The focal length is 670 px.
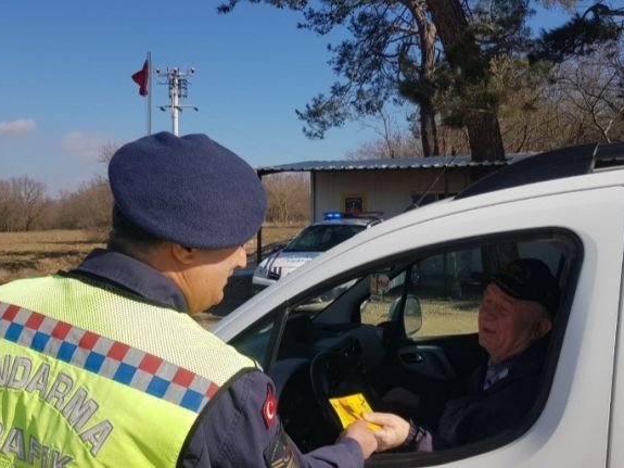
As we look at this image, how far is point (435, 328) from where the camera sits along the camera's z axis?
3.19 m

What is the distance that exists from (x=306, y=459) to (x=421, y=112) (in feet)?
40.4

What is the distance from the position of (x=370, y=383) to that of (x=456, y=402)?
49cm

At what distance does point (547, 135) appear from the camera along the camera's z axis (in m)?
28.7

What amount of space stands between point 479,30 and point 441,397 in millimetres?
10322

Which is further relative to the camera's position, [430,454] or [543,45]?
[543,45]

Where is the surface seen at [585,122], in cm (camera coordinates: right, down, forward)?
(1098, -448, 2663)

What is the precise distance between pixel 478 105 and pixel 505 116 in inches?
21.4

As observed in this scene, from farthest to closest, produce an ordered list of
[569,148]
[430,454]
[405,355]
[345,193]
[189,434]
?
1. [345,193]
2. [405,355]
3. [569,148]
4. [430,454]
5. [189,434]

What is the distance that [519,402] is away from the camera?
1.72 meters

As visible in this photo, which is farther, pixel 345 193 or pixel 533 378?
pixel 345 193

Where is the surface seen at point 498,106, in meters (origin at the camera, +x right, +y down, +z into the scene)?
(3.13, -2.13, 11.14)

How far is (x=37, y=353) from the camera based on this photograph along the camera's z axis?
3.38 feet

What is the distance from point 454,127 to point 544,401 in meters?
10.9

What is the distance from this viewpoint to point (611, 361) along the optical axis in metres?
1.36

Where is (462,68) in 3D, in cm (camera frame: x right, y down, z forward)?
(261, -286, 1153)

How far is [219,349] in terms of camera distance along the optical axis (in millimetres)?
1007

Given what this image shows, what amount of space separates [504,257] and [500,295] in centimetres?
17

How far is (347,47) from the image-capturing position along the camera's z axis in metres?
20.0

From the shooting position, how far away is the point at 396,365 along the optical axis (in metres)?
2.81

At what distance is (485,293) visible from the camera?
222 centimetres

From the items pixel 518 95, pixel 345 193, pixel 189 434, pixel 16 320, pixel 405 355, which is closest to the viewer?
pixel 189 434

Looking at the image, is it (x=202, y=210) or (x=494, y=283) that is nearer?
(x=202, y=210)
